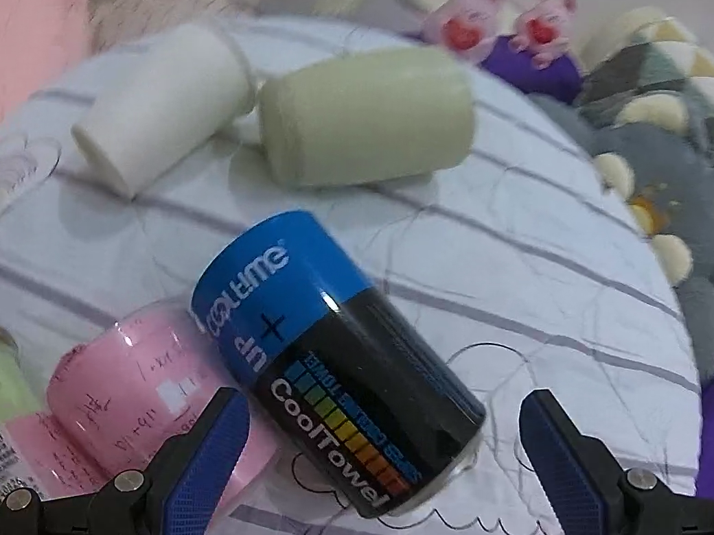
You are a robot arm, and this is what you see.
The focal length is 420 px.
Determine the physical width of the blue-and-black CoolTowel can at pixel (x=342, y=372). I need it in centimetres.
My estimate is 5.9 centimetres.
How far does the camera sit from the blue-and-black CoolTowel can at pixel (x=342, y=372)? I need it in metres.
It's 0.132 metres away.
